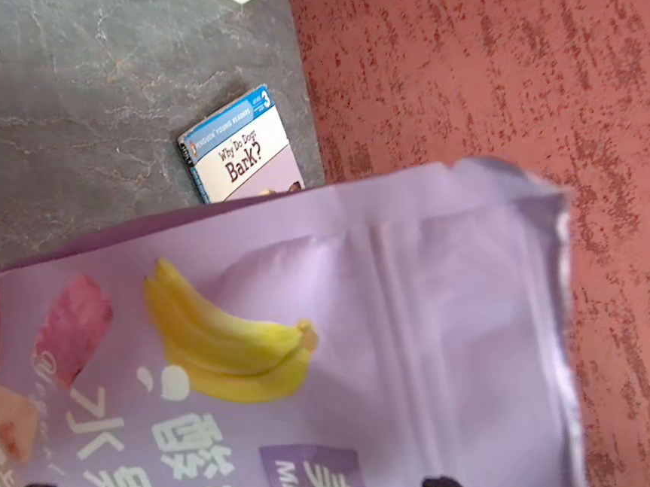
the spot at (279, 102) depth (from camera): 587 millimetres
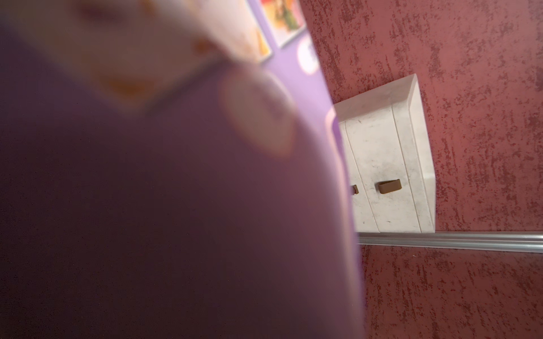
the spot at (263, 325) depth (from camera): 45 millimetres
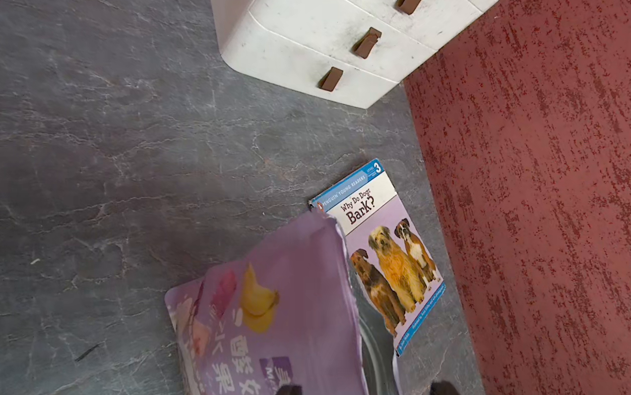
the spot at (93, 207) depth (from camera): 312 millimetres
